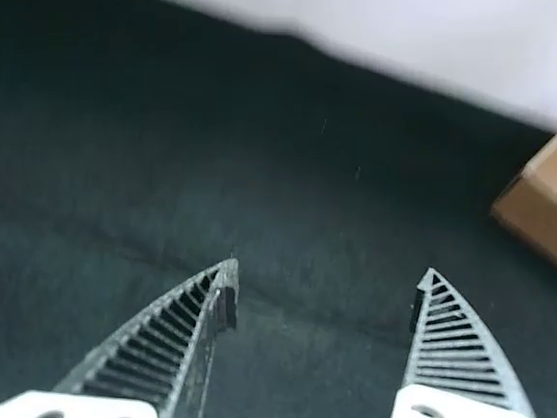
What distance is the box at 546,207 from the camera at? 11.2 in, roughly.
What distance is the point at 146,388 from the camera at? 3.3 in, roughly.
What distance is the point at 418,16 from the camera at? 15.6 in, roughly.
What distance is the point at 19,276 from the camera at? 8.1 in, roughly.
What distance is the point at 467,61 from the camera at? 16.5 in, roughly.
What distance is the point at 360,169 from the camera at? 12.6 in, roughly.
